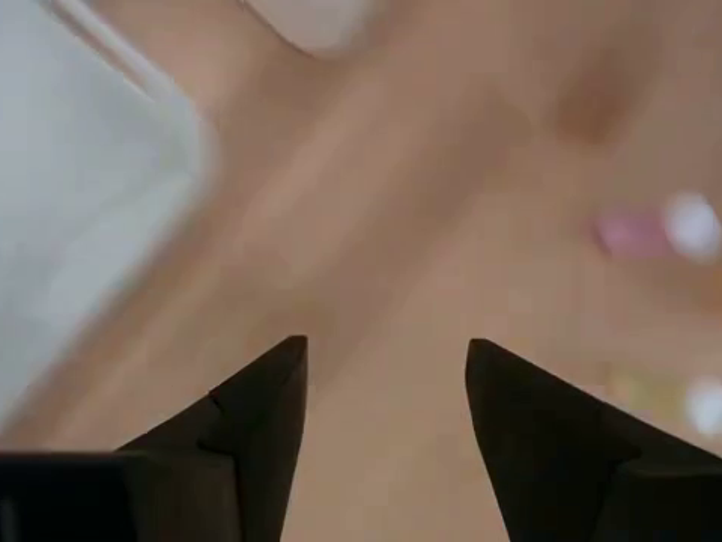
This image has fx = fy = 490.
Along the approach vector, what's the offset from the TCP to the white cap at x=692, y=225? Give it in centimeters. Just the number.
14.9
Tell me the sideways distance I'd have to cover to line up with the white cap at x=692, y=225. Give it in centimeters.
right 17.0
